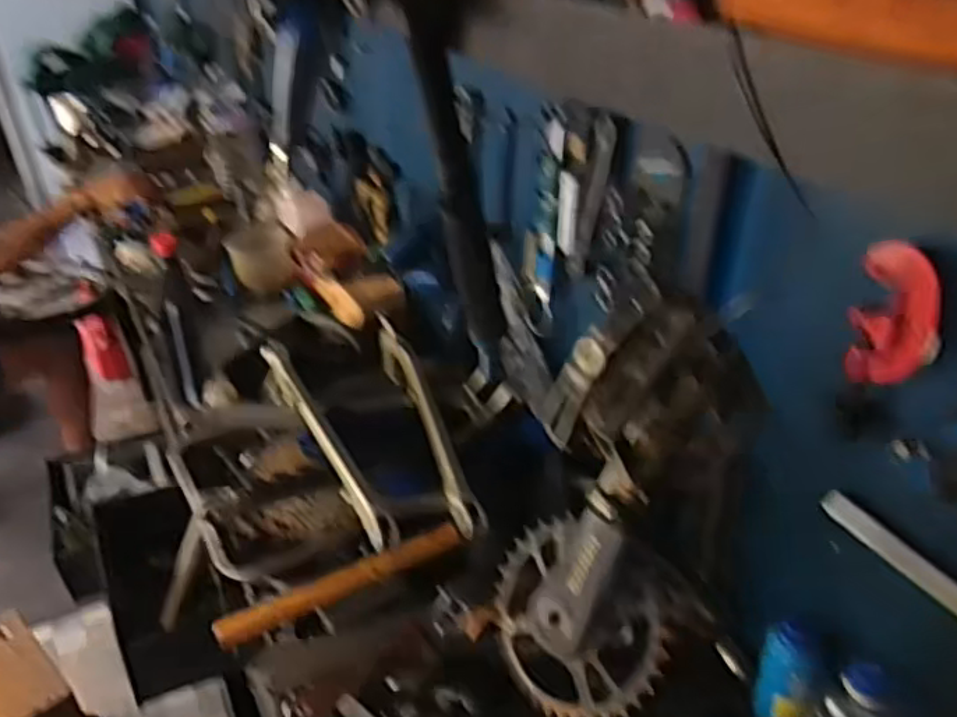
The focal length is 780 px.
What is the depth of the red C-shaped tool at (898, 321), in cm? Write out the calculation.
Edge pixels: (902, 239), (889, 386)
True span parallel to the image plane ≈ 9.9 cm
Span in pixels = √((902 - 889)² + (386 - 239)²) = 148 px
Depth = focal length × true span / span in pixels = 780 × 9.9 / 148 = 52.2 cm
